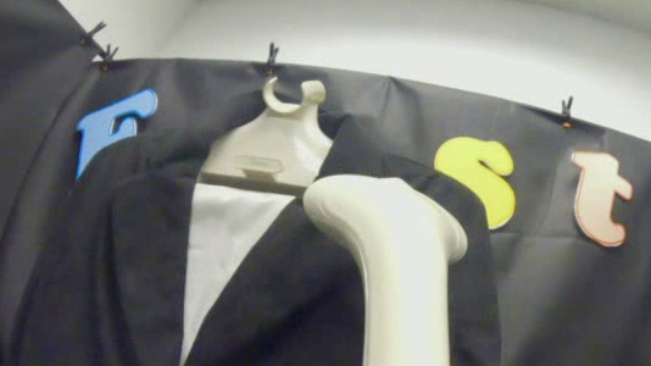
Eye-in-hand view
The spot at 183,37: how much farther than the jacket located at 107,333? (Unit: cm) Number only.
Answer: 157.0
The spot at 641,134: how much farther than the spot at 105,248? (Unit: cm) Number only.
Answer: 61.6
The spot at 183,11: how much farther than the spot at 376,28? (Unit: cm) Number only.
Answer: 46.5
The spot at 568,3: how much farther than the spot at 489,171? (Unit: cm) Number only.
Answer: 47.3
